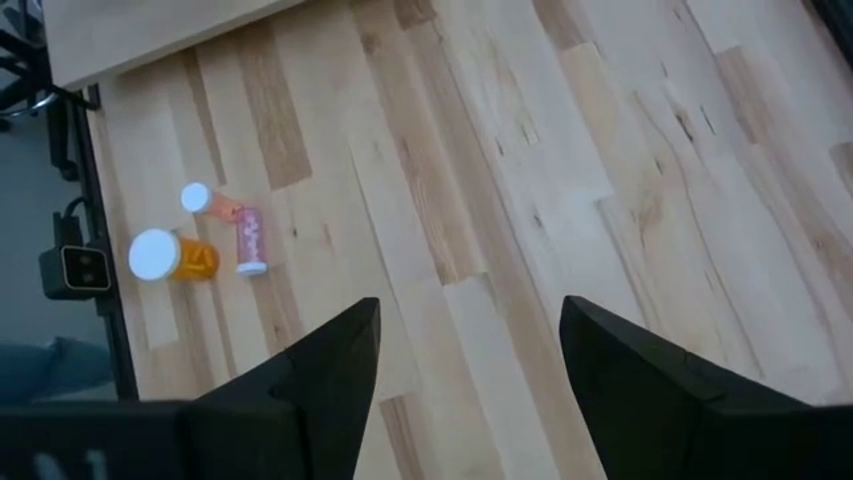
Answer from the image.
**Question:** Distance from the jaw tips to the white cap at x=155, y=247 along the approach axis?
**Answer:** around 24.7 cm

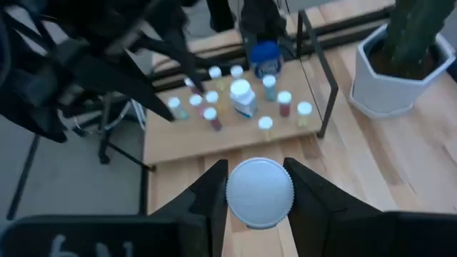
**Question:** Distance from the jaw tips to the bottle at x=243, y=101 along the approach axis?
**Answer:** around 35.9 cm

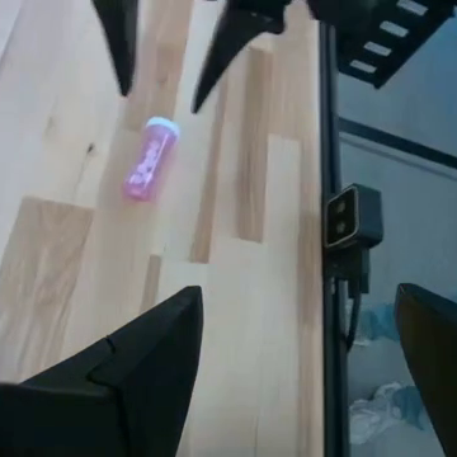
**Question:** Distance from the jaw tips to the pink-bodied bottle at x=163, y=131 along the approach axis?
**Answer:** around 22.7 cm

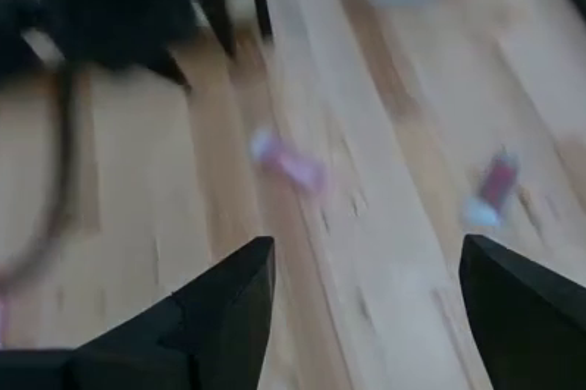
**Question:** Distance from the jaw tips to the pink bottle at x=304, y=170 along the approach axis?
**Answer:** around 28.9 cm

